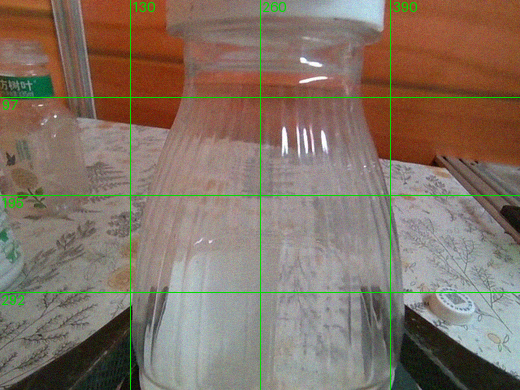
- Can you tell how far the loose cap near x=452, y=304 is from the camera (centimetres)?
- approx. 24.2 cm
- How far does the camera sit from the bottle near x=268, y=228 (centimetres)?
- approx. 7.1 cm
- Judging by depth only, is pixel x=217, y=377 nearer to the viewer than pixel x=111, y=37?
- yes
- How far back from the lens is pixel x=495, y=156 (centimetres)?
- approx. 59.5 cm
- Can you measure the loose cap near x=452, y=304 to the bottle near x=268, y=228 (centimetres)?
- approx. 23.8 cm
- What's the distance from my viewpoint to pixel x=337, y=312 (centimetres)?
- approx. 6.9 cm
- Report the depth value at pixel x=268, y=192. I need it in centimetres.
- approx. 7.3 cm
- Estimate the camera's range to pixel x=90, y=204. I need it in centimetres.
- approx. 34.7 cm
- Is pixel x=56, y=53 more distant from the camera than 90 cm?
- no
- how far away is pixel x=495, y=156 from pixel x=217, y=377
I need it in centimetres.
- approx. 70.8 cm
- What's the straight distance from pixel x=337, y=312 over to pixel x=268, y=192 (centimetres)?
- approx. 3.0 cm
